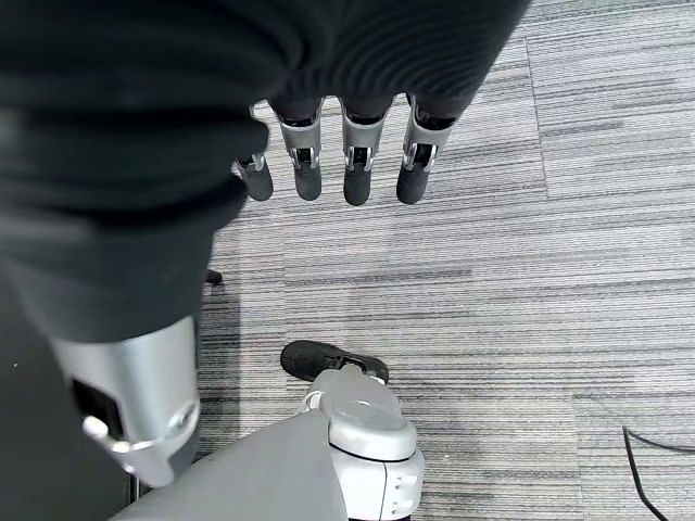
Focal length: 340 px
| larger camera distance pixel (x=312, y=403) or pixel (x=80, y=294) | pixel (x=312, y=403) |
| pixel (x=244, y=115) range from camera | 7 cm |
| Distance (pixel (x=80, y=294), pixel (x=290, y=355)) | 54 cm |
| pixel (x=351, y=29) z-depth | 7 cm |
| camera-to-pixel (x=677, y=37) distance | 54 cm |
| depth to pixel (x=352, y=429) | 26 cm |
